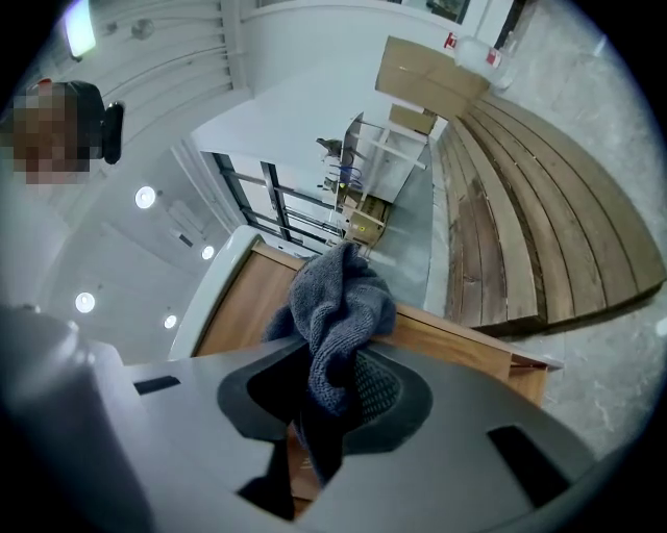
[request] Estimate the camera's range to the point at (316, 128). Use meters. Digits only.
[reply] 1.713
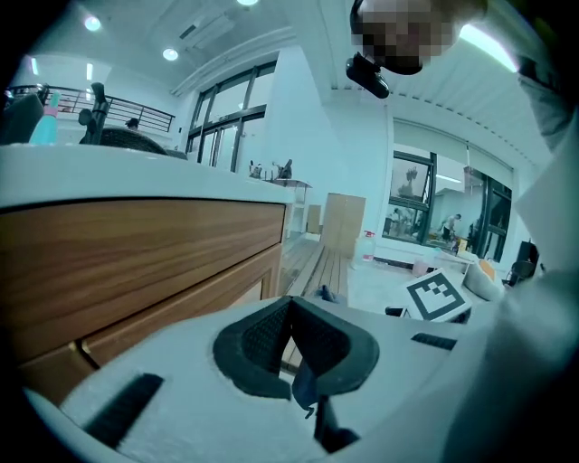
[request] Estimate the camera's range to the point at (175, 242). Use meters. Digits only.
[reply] 0.081
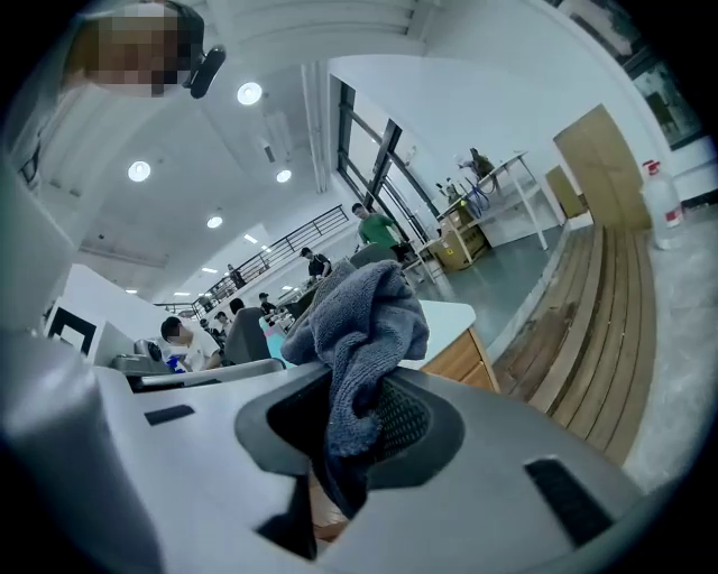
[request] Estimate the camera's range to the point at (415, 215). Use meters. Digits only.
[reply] 3.600
